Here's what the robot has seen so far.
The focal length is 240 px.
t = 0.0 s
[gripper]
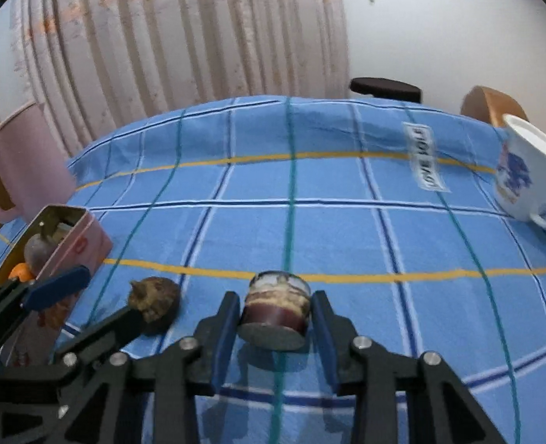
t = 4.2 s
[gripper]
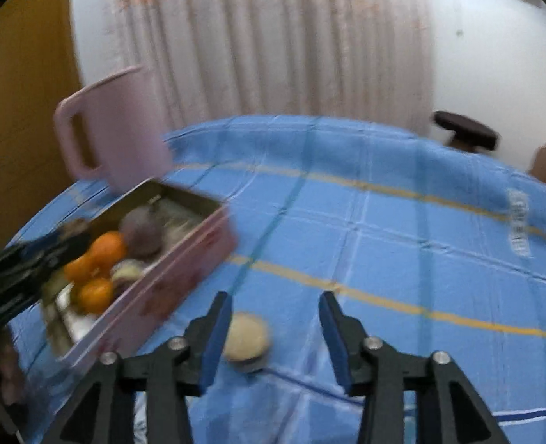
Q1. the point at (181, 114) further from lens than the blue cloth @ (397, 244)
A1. Yes.

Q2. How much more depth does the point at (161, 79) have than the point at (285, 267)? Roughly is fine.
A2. 0.6 meters.

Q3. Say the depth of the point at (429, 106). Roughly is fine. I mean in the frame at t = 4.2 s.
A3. 1.8 meters.

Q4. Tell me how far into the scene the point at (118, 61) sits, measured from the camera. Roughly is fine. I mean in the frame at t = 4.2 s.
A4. 0.6 meters.

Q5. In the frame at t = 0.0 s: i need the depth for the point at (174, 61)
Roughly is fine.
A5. 0.9 meters.

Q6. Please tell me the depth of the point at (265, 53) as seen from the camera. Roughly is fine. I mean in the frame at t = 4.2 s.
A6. 1.0 meters.

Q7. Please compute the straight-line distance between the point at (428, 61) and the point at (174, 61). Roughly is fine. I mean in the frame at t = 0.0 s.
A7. 2.1 meters.

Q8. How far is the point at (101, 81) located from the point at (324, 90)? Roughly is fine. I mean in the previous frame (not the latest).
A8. 1.8 meters.

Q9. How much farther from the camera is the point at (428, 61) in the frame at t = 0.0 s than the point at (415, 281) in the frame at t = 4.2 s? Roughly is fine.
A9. 1.3 meters.

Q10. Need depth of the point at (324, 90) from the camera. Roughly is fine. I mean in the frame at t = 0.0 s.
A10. 1.9 meters.

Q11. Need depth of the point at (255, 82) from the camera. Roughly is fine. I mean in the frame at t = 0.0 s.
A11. 1.3 meters.

